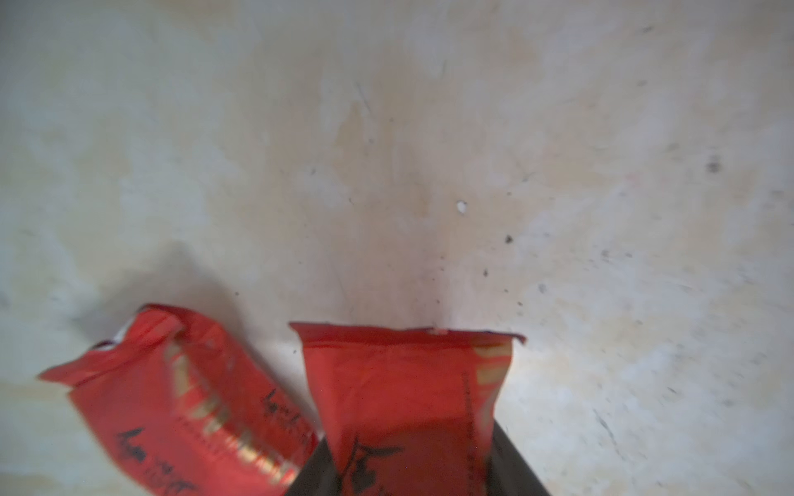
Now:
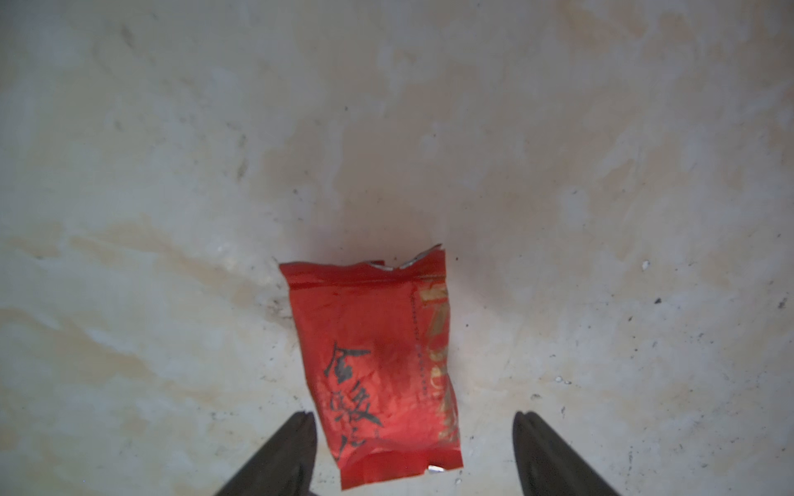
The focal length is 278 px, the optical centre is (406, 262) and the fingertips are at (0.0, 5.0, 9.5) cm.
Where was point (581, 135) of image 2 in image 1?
[276, 109]
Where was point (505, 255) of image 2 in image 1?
[283, 267]
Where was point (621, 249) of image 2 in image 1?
[416, 203]
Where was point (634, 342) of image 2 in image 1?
[511, 295]
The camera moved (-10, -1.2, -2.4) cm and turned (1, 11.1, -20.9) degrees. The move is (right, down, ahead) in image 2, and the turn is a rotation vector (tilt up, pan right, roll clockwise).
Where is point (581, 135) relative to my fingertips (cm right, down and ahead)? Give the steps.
In image 1: (276, 109)
Lens distortion: small
With the camera's turn undone = (276, 109) rotated by (-1, -11.1, 20.9) degrees = (278, 52)
Disparity in x = 278 − 581 = -303 px
Pixels from centre = 278 − 406 = -128 px
Depth = (focal length × move right − pixels from centre × move ahead) ÷ disparity = (278 × (-10) − (-128) × (-2.4)) ÷ (-303) = (-2780 − 307.2) ÷ (-303) = -3087.2 ÷ (-303) = 10.2 cm
Right of the camera ≈ 6.4 cm
Down from the camera ≈ -4.4 cm
Offset = (right, down, depth) − fingertips = (6.4, -4.4, 10.2) − (0.0, 5.0, 9.5) = (6.4, -9.4, 0.7) cm
Would closing now pinch that exact spot? no
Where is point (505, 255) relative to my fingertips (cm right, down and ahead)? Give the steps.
In image 1: (283, 267)
Lens distortion: small
With the camera's turn undone = (283, 267) rotated by (-1, -11.1, 20.9) degrees = (219, 213)
Disparity in x = 219 − 505 = -286 px
Pixels from centre = 219 − 406 = -187 px
Depth = (focal length × move right − pixels from centre × move ahead) ÷ disparity = (278 × (-10) − (-187) × (-2.4)) ÷ (-286) = (-2780 − 448.8) ÷ (-286) = -3228.8 ÷ (-286) = 11.3 cm
Right of the camera = (x − centre x) × depth ÷ focal length = (505 − 406) × 11.3 ÷ 278 = 4.0 cm
Down from the camera = (y − centre y) × depth ÷ focal length = (255 − 262) × 11.3 ÷ 278 = -0.3 cm
Offset = (right, down, depth) − fingertips = (4.0, -0.3, 11.3) − (0.0, 5.0, 9.5) = (4.0, -5.3, 1.8) cm
Would closing now pinch that exact spot? no
